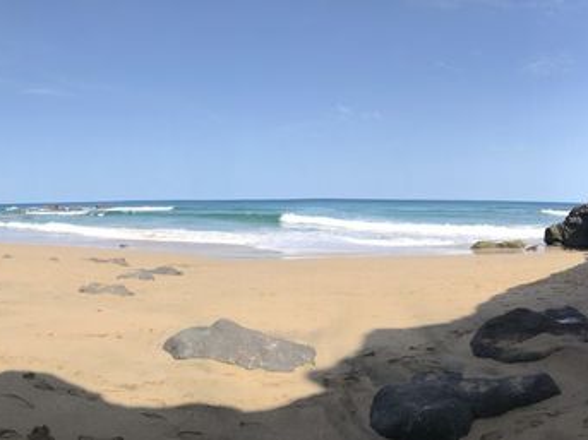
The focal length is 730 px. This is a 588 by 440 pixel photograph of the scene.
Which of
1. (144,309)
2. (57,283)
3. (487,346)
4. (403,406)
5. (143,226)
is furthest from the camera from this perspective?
(143,226)

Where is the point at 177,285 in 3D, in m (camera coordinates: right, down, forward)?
(-1.59, 0.88, 9.79)

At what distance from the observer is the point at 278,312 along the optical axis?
7684mm

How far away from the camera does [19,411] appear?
411 centimetres

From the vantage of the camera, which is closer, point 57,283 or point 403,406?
point 403,406

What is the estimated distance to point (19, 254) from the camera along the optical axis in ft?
47.5

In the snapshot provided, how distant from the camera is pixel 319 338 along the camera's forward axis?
6.54m

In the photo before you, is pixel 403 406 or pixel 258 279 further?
pixel 258 279

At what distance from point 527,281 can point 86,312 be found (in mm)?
5587

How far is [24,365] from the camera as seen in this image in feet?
16.3

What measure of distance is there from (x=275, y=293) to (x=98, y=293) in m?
2.19

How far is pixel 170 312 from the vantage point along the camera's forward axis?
7.55m

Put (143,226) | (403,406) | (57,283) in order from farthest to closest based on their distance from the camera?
(143,226)
(57,283)
(403,406)

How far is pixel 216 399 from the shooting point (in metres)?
4.72

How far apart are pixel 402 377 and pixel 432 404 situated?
107 centimetres

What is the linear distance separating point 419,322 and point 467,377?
89.8 inches

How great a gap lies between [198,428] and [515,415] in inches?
72.3

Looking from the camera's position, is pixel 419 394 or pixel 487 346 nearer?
pixel 419 394

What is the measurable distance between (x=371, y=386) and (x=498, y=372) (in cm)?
86

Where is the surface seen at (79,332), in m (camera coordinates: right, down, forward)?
(-1.86, 0.98, 6.22)

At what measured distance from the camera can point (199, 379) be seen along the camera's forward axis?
5.09 metres

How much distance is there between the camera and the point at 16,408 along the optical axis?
414 cm

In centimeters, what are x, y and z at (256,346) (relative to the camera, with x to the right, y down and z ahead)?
(-30, 98, 567)
